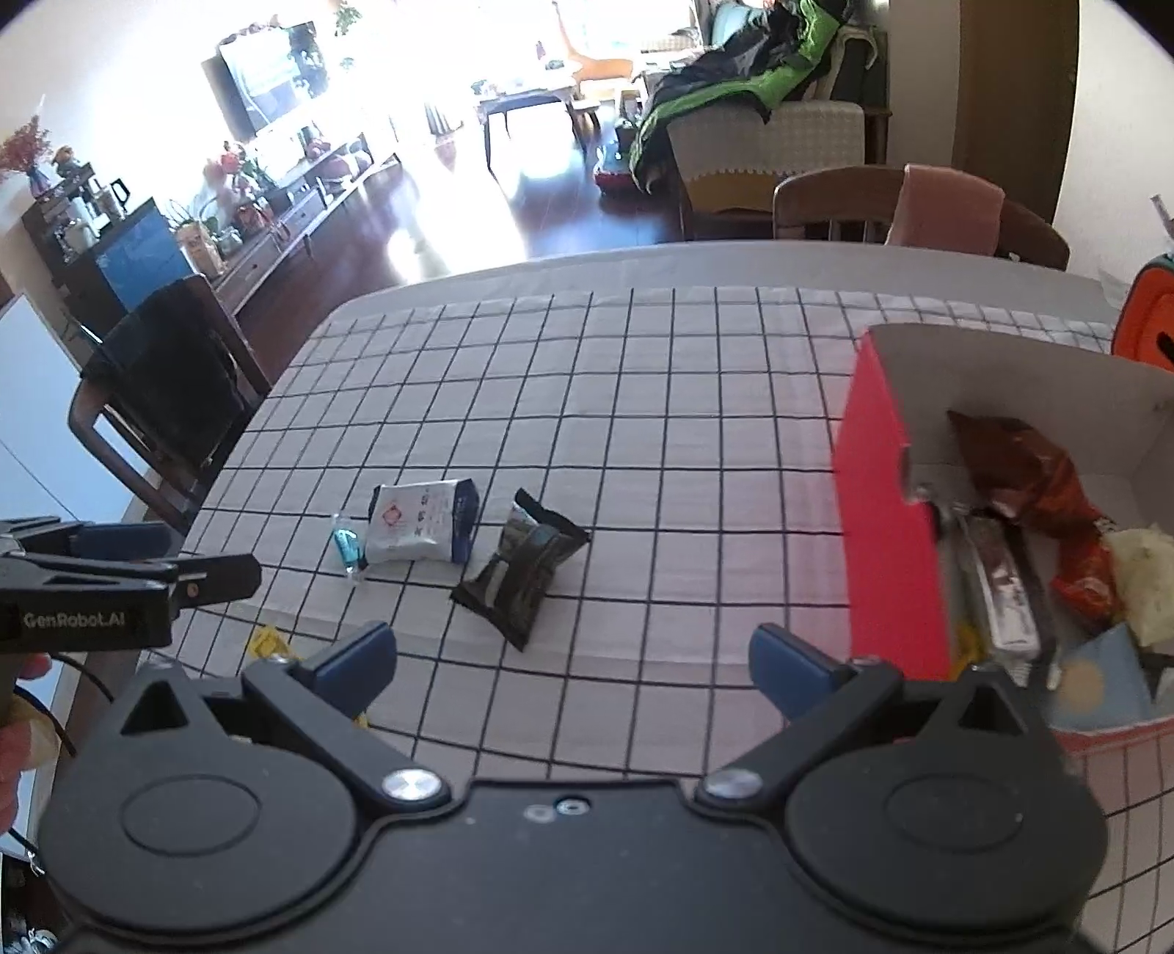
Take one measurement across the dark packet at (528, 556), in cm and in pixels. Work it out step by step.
Real size ~ 7.4 cm
Edges: (486, 621), (558, 513)
Apparent size = sqrt((558 - 486)**2 + (621 - 513)**2) = 130 px
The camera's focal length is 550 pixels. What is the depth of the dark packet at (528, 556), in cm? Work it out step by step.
Depth = focal length * real size / apparent size = 550 * 7.4 / 130 = 31.3 cm
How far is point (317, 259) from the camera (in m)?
2.724
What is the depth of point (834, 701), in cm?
7.2
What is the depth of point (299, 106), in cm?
260.5
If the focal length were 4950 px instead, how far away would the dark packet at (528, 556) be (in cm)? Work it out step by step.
Depth = focal length * real size / apparent size = 4950 * 7.4 / 130 = 281.8 cm
